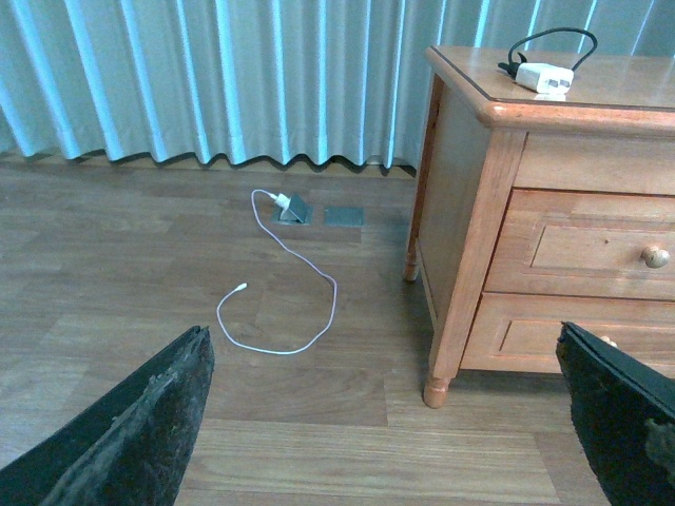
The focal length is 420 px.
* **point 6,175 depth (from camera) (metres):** 1.474
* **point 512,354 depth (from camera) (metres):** 0.622
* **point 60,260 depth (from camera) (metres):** 1.050
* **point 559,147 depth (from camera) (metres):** 0.437
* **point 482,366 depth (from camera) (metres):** 0.639
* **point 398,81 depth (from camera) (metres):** 1.411
